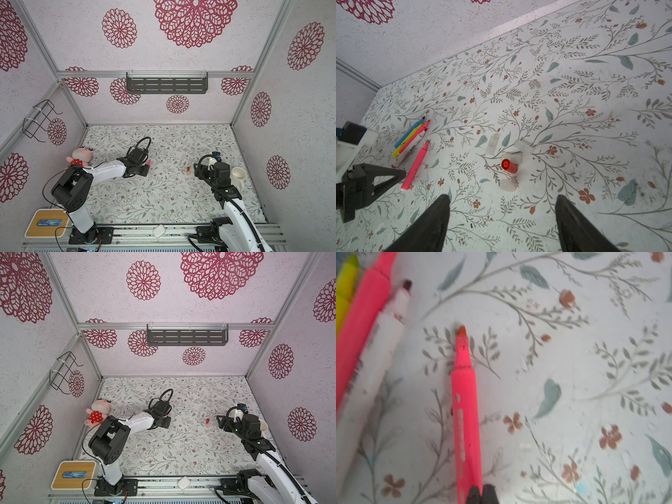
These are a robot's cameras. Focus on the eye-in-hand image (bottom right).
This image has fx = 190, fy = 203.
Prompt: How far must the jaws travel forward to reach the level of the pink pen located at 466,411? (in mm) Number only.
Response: 31

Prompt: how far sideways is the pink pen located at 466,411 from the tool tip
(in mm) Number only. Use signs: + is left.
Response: 9

